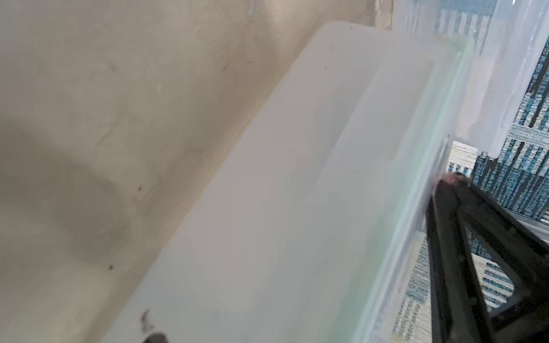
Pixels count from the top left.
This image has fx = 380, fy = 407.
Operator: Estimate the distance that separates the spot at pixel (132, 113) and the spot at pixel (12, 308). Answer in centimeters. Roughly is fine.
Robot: The distance is about 5cm.
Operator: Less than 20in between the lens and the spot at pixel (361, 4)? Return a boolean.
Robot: true
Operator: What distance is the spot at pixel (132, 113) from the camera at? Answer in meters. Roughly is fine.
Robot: Somewhere near 0.11m.
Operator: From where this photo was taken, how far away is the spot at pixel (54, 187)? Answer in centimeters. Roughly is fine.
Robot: The spot at pixel (54, 187) sits about 10cm away.
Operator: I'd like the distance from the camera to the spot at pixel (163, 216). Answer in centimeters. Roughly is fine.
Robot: Somewhere near 13cm.
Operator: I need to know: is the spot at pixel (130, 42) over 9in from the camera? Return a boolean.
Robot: false
